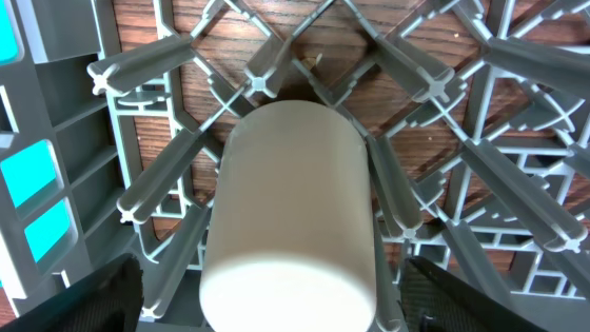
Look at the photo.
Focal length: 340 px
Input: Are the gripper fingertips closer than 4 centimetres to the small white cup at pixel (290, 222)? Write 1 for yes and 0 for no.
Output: 1
